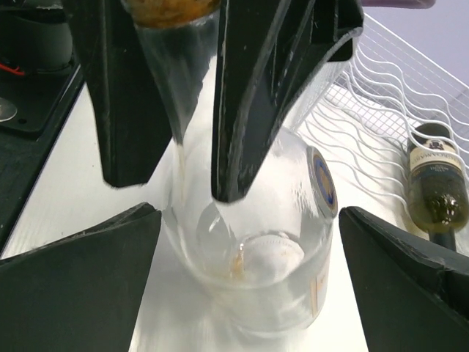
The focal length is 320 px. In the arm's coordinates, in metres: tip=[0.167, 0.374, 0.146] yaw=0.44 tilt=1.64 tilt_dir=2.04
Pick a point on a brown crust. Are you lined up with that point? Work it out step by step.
Brown crust: pixel (151, 17)
Going straight down, the gripper lands at: (167, 312)
Error right in the picture ≈ -0.062 m
Error up in the picture ≈ -0.003 m
Picture right, in the arm's axes = (cos(yaw), sin(yaw)) = (cos(0.44), sin(0.44)) = (0.905, 0.426)
Picture up, in the arm's axes = (-sin(yaw), cos(yaw)) = (-0.426, 0.905)
Move = error right × picture right + error up × picture up = -0.062 × (0.905, 0.426) + (-0.003) × (-0.426, 0.905) = (-0.055, -0.029) m
Target = tip + move = (0.167, 0.374) + (-0.055, -0.029) = (0.112, 0.345) m
Length of the move = √((-0.055)² + (-0.029)²) = 0.062 m
Lined up (within 0.02 m)? 0.062 ≥ 0.02, so no
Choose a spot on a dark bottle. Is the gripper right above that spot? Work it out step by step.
Dark bottle: pixel (437, 202)
Going straight down, the gripper lands at: (167, 312)
Error right in the picture ≈ 0.315 m
Error up in the picture ≈ 0.176 m
Picture right, in the arm's axes = (cos(yaw), sin(yaw)) = (cos(0.44), sin(0.44)) = (0.905, 0.426)
Picture up, in the arm's axes = (-sin(yaw), cos(yaw)) = (-0.426, 0.905)
Move = error right × picture right + error up × picture up = 0.315 × (0.905, 0.426) + 0.176 × (-0.426, 0.905) = (0.210, 0.293) m
Target = tip + move = (0.167, 0.374) + (0.210, 0.293) = (0.377, 0.667) m
Length of the move = √(0.210² + 0.293²) = 0.360 m
Lined up (within 0.02 m)? 0.360 ≥ 0.02, so no
